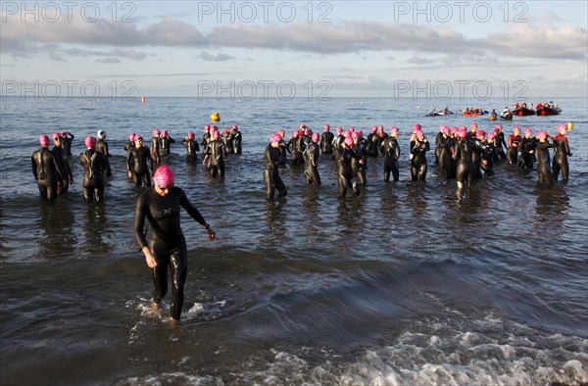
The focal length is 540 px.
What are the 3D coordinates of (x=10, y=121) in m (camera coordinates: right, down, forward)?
(-28.55, -7.15, 53.97)

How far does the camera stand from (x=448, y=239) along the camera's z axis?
11570 mm

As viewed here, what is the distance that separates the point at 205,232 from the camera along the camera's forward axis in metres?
12.1

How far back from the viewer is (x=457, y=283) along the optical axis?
29.1ft

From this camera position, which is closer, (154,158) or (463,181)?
(463,181)

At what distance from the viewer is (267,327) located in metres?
7.16

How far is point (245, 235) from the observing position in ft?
38.9

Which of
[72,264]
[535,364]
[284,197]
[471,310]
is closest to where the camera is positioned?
[535,364]

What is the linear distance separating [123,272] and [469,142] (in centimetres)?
1129

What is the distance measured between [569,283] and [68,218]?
11079 mm

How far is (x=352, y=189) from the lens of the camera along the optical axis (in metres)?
15.5

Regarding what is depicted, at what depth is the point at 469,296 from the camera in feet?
27.4

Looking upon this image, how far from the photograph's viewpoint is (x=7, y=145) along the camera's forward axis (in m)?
33.1

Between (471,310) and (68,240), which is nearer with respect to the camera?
(471,310)

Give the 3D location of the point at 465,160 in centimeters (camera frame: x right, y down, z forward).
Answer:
(518, -99, 1616)

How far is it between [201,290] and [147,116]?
228 ft

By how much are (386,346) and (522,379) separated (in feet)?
5.19

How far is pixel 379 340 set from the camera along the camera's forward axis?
6.89 meters

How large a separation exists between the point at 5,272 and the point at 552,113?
64637 mm

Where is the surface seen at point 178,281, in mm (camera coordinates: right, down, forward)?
(-1485, 1144, 6914)

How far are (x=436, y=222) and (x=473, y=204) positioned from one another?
2798mm

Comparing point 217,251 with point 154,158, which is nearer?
point 217,251

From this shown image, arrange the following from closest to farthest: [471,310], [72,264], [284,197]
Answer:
[471,310] → [72,264] → [284,197]
